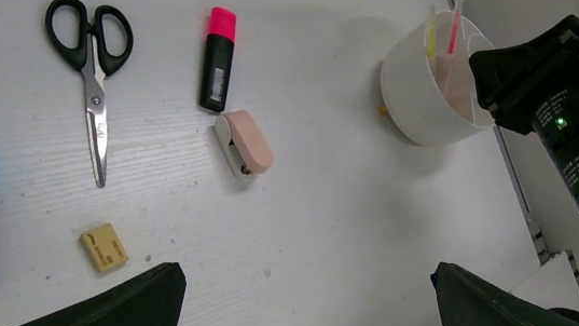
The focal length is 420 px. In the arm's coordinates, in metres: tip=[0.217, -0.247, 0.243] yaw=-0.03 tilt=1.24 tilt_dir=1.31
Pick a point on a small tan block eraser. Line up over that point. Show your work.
Small tan block eraser: pixel (102, 245)
Spot straight below the gripper: (155, 315)
Gap right in the picture ≈ -0.045 m
Gap up in the picture ≈ 0.049 m
Picture right, in the arm's axes = (cos(yaw), sin(yaw)) = (cos(-0.03), sin(-0.03)) = (1.000, -0.030)
Picture up, in the arm's axes = (-sin(yaw), cos(yaw)) = (0.030, 1.000)
Move = gap right × picture right + gap up × picture up = -0.045 × (1.000, -0.030) + 0.049 × (0.030, 1.000) = (-0.044, 0.050) m
Goal = tip + move = (0.217, -0.247) + (-0.044, 0.050) = (0.173, -0.197) m
Length of the move = √((-0.044)² + 0.050²) = 0.067 m
Lined up already (within 0.02 m)? 0.067 ≥ 0.02, so no
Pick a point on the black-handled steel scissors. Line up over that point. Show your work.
Black-handled steel scissors: pixel (88, 57)
Spot straight below the gripper: (155, 315)
Gap right in the picture ≈ -0.077 m
Gap up in the picture ≈ 0.203 m
Picture right, in the arm's axes = (cos(yaw), sin(yaw)) = (cos(-0.03), sin(-0.03)) = (1.000, -0.030)
Picture up, in the arm's axes = (-sin(yaw), cos(yaw)) = (0.030, 1.000)
Move = gap right × picture right + gap up × picture up = -0.077 × (1.000, -0.030) + 0.203 × (0.030, 1.000) = (-0.071, 0.205) m
Goal = tip + move = (0.217, -0.247) + (-0.071, 0.205) = (0.146, -0.042) m
Length of the move = √((-0.071)² + 0.205²) = 0.217 m
Lined up already (within 0.02 m)? 0.217 ≥ 0.02, so no
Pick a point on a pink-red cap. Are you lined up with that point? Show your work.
Pink-red cap: pixel (222, 19)
Spot straight below the gripper: (155, 315)
Gap right in the picture ≈ 0.028 m
Gap up in the picture ≈ 0.281 m
Picture right, in the arm's axes = (cos(yaw), sin(yaw)) = (cos(-0.03), sin(-0.03)) = (1.000, -0.030)
Picture up, in the arm's axes = (-sin(yaw), cos(yaw)) = (0.030, 1.000)
Move = gap right × picture right + gap up × picture up = 0.028 × (1.000, -0.030) + 0.281 × (0.030, 1.000) = (0.036, 0.280) m
Goal = tip + move = (0.217, -0.247) + (0.036, 0.280) = (0.253, 0.033) m
Length of the move = √(0.036² + 0.280²) = 0.282 m
Lined up (within 0.02 m)? 0.282 ≥ 0.02, so no
